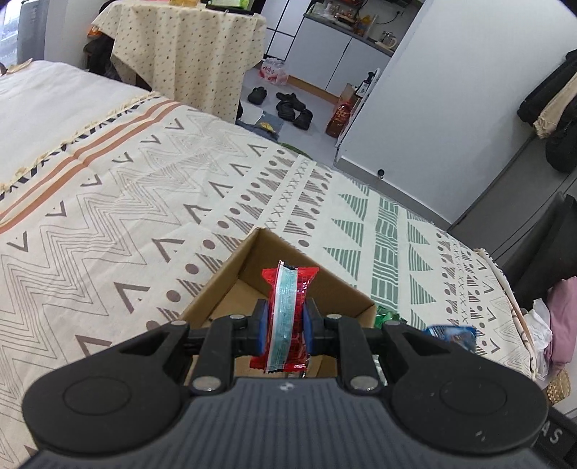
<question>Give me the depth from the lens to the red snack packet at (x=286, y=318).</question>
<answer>12.7 cm</answer>
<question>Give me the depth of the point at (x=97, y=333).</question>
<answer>22.3 cm</answer>
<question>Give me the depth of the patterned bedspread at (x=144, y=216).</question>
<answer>34.6 cm</answer>
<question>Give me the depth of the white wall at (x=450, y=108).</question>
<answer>113.5 cm</answer>
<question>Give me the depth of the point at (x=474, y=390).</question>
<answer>4.7 cm</answer>
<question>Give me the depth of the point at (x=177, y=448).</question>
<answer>3.7 cm</answer>
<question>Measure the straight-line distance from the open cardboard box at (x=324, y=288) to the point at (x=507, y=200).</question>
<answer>149.8 cm</answer>
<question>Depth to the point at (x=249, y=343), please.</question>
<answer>9.6 cm</answer>
